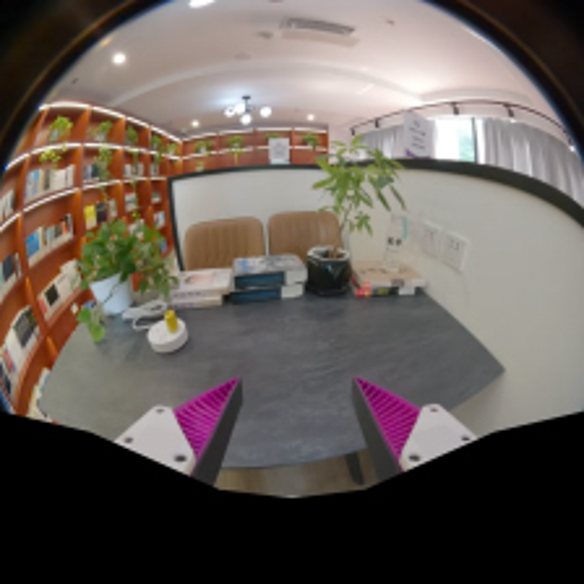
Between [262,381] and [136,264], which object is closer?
[262,381]

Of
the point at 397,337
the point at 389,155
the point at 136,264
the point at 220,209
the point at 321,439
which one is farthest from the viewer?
the point at 389,155

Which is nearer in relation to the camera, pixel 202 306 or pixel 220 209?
pixel 202 306

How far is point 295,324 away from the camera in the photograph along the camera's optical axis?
1.793ft

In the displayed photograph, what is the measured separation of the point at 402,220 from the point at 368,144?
4.185 metres

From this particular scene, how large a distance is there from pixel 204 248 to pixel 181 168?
4194mm

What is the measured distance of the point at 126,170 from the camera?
6.493 feet

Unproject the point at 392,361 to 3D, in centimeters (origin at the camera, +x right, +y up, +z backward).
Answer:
(20.5, -14.4, -42.3)

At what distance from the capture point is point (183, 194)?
1412mm

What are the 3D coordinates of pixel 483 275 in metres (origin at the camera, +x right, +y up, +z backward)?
(0.483, 0.041, -0.420)

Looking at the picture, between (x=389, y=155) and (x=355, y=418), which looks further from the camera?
(x=389, y=155)

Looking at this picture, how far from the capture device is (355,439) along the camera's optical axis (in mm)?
279

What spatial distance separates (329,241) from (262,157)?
3993 mm

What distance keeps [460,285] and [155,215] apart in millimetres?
3891

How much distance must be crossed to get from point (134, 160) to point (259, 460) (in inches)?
135.99

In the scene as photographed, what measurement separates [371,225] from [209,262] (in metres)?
0.831

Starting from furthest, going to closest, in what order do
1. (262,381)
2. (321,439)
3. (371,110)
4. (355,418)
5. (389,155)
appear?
(389,155) > (371,110) > (262,381) > (355,418) > (321,439)

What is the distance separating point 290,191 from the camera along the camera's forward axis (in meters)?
1.561

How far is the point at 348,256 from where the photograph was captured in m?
0.660

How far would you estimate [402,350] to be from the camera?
1.464ft

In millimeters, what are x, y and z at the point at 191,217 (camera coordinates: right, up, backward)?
(-740, 540, -1498)

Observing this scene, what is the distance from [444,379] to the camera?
357mm

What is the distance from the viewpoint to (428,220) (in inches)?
23.90
